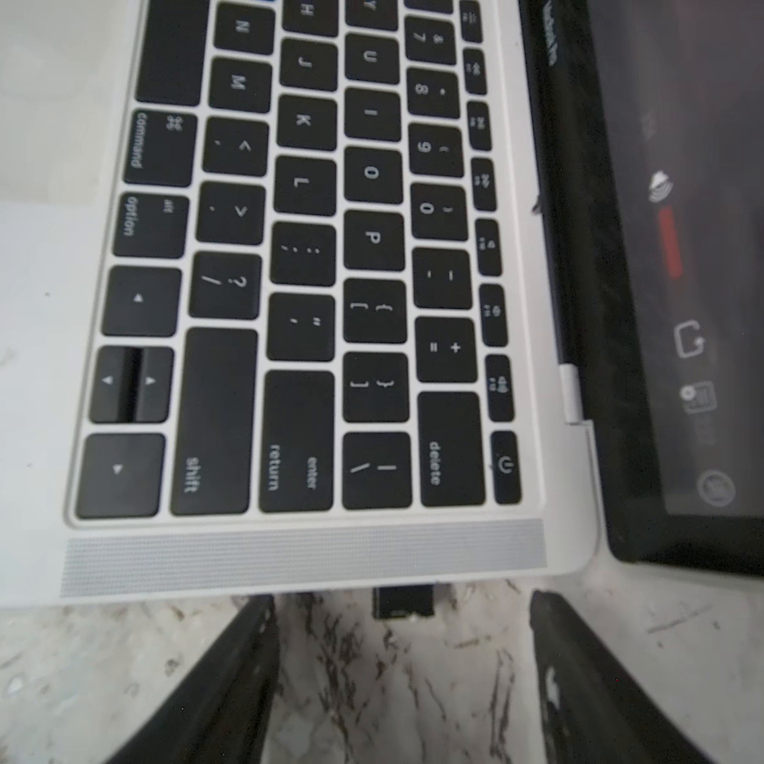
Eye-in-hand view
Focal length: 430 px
In tool terms, how much left/right and up/down until the tool tip points at the laptop, in inches? A rough figure will do. Say it as you would aloud.
=> left by one inch; up by two inches
After a 2 inches push forward along its pointing axis, is the end effector still shy of the laptop? True or false?
=> false
